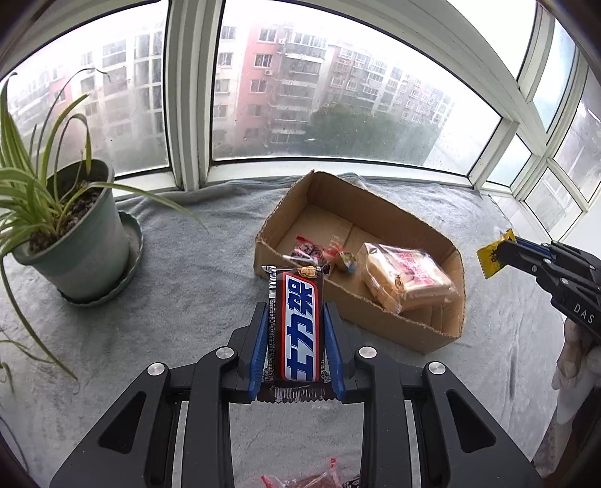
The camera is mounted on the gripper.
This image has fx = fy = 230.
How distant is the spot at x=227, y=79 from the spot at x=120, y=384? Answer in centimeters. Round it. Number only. 40
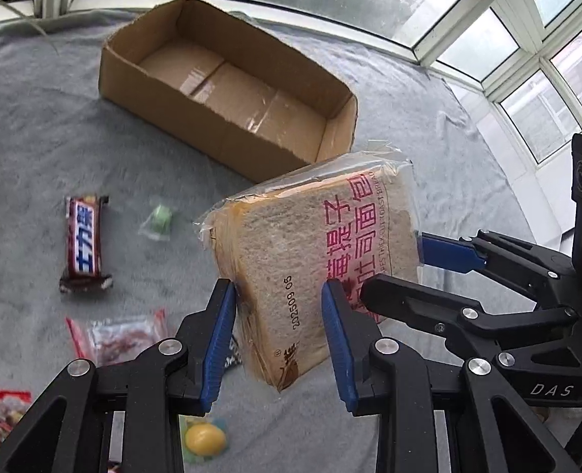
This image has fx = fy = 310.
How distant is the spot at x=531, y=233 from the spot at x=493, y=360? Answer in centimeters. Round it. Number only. 88
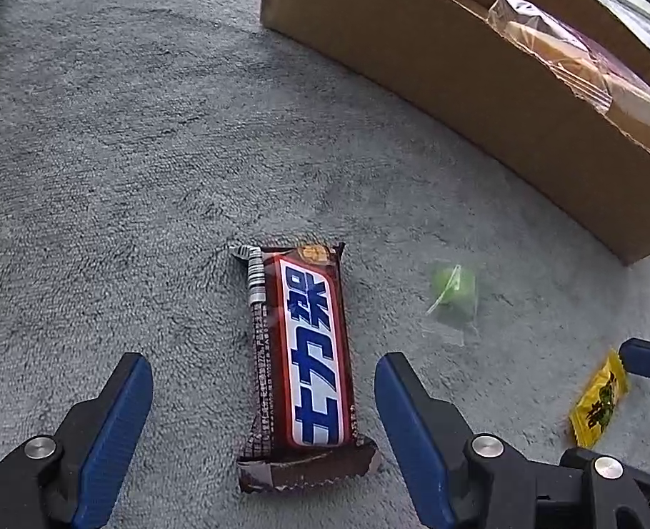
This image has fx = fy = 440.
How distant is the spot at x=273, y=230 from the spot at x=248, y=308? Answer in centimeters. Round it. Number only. 3
